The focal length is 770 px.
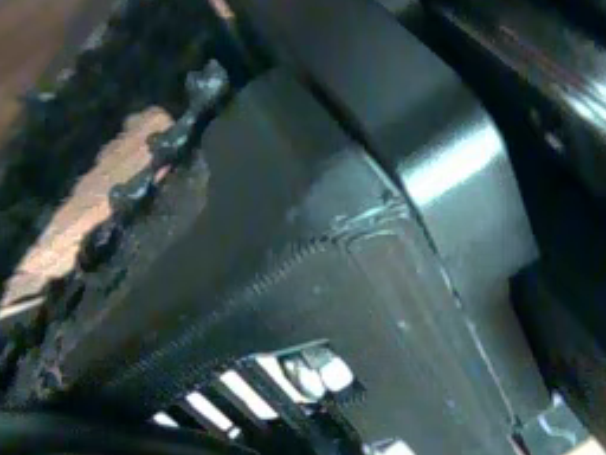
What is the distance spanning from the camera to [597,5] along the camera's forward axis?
6.3 cm

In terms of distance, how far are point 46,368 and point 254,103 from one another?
36mm

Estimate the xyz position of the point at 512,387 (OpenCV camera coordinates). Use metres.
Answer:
(0.023, 0.017, 0.083)

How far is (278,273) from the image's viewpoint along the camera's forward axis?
0.204ft

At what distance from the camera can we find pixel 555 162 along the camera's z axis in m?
0.070

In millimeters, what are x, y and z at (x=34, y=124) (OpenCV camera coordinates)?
(-36, -14, 102)

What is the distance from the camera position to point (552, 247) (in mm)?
71

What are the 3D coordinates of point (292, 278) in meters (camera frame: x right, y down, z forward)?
(-0.001, 0.004, 0.063)

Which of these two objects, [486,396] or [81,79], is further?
[81,79]

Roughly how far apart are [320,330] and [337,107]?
0.020 m

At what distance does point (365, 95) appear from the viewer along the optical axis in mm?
63

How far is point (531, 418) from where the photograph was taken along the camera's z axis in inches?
3.55

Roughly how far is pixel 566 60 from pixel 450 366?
3.0 centimetres

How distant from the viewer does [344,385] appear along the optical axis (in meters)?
0.081

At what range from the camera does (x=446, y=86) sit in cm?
6.1

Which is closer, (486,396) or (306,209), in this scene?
(306,209)

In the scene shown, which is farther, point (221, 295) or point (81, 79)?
point (81, 79)

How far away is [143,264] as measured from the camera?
7.1 centimetres

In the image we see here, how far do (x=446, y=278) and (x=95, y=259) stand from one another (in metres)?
0.036

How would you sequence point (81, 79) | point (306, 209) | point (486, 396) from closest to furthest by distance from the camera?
point (306, 209) < point (486, 396) < point (81, 79)

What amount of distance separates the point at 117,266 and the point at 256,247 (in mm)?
19

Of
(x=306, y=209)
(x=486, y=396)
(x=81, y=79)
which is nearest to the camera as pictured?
(x=306, y=209)
